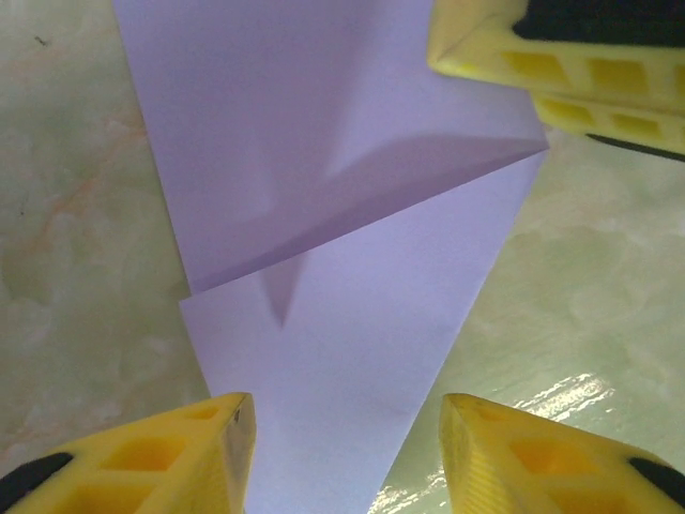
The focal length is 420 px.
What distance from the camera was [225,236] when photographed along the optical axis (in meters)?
0.127

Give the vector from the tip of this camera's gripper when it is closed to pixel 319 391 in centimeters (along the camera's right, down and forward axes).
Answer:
(-0.8, 0.9, 2.7)

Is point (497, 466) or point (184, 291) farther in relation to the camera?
point (184, 291)

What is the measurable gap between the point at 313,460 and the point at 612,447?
0.080 metres

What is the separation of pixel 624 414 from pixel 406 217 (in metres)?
0.089

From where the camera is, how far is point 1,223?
125 mm

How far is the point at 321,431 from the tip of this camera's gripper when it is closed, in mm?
34

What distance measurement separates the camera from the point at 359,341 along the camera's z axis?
0.123 meters

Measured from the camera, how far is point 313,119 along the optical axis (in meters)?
0.130

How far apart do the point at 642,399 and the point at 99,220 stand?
173mm

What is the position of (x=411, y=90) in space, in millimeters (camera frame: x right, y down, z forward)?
(21, -51, 128)

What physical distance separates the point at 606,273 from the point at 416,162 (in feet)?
0.224

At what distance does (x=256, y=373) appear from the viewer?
12.3 centimetres

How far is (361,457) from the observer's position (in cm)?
12.1

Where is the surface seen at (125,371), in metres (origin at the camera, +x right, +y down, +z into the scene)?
(-0.063, 0.033, 0.122)

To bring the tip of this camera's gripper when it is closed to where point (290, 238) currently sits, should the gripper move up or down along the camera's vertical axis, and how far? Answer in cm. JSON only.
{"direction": "up", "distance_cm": 3.5}

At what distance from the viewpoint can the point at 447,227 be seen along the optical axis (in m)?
0.124

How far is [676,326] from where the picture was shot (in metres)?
0.128

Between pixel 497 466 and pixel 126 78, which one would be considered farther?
pixel 126 78

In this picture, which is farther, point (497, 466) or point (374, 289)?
point (374, 289)

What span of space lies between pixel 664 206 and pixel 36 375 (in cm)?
19.7

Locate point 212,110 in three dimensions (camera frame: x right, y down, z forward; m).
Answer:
(-0.040, -0.045, 0.130)

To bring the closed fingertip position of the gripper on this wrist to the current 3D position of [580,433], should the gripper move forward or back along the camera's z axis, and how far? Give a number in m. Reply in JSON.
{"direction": "back", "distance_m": 0.024}

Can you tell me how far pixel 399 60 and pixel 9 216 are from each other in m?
0.128

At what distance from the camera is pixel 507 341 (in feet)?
0.414
